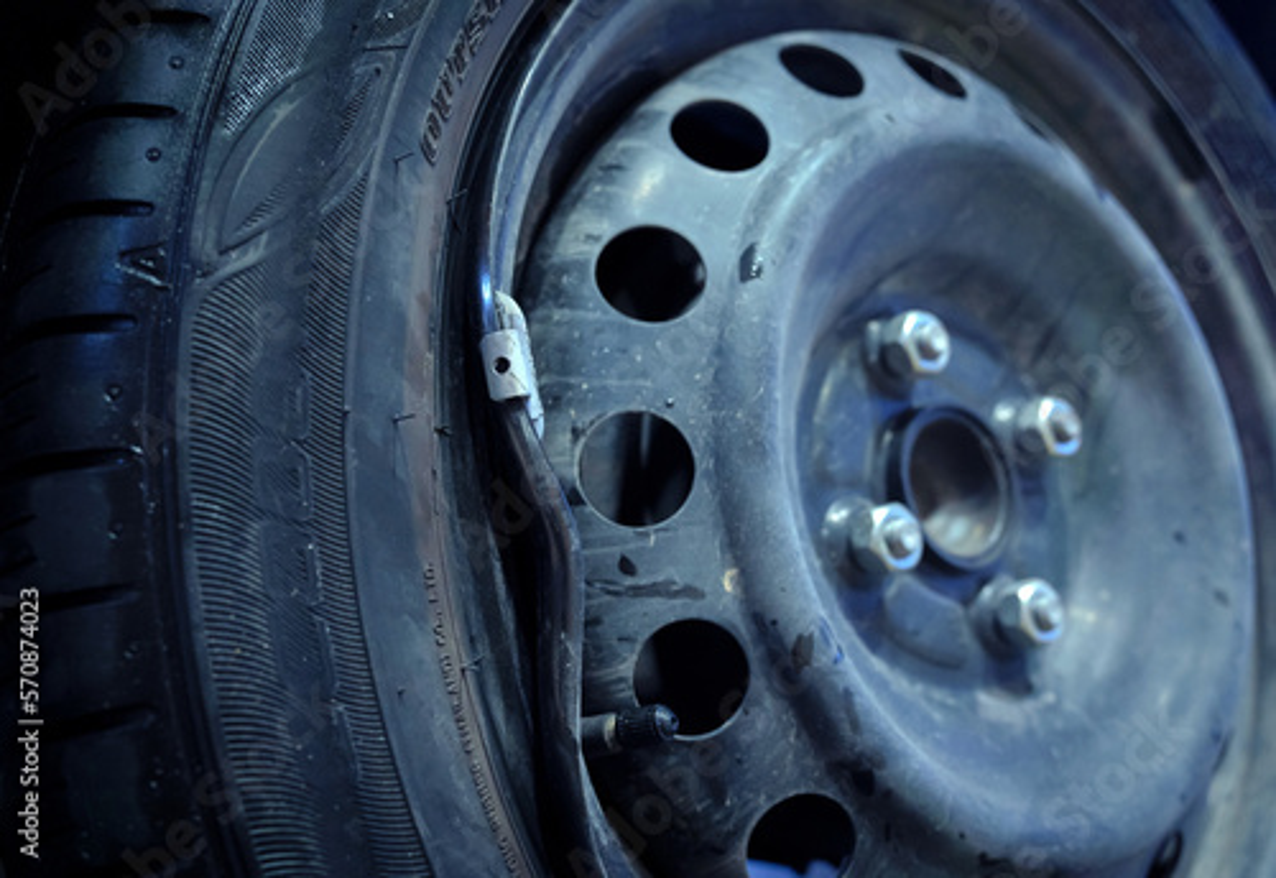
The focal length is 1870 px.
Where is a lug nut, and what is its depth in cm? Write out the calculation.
Position in the image: (1019, 613)
Endpoints: (976, 608), (1062, 616)
Size in the image = sqrt((1062 - 976)^2 + (616 - 608)^2) = 86 px
Real size ≈ 3.1 cm
Depth = focal length * real size / size in the image = 1870 * 3.1 / 86 = 67.4 cm
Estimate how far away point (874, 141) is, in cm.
60.7
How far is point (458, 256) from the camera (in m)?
0.513
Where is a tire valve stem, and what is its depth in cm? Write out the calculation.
Position in the image: (626, 731)
Endpoints: (580, 738), (677, 718)
Size in the image = sqrt((677 - 580)^2 + (738 - 718)^2) = 99 px
Real size ≈ 2.7 cm
Depth = focal length * real size / size in the image = 1870 * 2.7 / 99 = 51.0 cm
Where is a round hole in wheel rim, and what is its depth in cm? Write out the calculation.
Position in the image: (955, 486)
Endpoints: (935, 412), (978, 560)
Size in the image = sqrt((978 - 935)^2 + (560 - 412)^2) = 154 px
Real size ≈ 5.7 cm
Depth = focal length * real size / size in the image = 1870 * 5.7 / 154 = 69.2 cm
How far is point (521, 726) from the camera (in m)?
0.499
